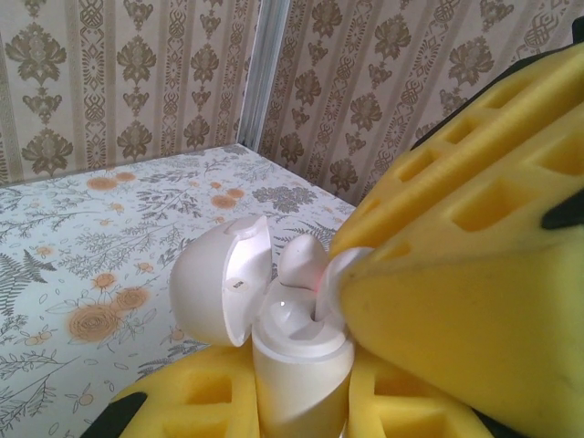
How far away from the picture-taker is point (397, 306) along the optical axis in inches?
2.10

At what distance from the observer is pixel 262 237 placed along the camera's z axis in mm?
80

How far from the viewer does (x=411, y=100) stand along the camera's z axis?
0.627 metres

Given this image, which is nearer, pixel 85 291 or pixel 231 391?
pixel 231 391

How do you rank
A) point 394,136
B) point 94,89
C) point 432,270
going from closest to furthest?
point 432,270, point 94,89, point 394,136

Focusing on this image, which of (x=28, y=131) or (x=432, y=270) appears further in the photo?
(x=28, y=131)

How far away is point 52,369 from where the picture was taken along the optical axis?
28.6cm

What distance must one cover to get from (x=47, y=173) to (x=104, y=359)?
1.220 ft

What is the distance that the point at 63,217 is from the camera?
444 millimetres

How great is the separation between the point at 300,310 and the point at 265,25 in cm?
78.3

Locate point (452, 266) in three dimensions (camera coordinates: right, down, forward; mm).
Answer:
(20, 6, 44)

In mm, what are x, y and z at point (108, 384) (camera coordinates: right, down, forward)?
(-153, 135, 288)

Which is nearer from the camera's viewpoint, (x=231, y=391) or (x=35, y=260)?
(x=231, y=391)

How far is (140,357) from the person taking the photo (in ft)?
1.033

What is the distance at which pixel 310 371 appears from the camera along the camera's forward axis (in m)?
0.061

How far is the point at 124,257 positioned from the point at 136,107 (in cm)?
31.3

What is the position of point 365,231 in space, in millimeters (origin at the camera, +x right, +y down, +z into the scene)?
(15, 2, 74)

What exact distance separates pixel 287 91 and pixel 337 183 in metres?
0.228

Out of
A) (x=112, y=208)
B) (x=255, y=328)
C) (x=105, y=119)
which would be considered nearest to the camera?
(x=255, y=328)

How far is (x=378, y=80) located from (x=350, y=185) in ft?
0.694

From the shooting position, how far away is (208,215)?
53.1 centimetres

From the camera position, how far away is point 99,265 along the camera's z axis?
39.3cm

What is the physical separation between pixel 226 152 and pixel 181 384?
713 mm
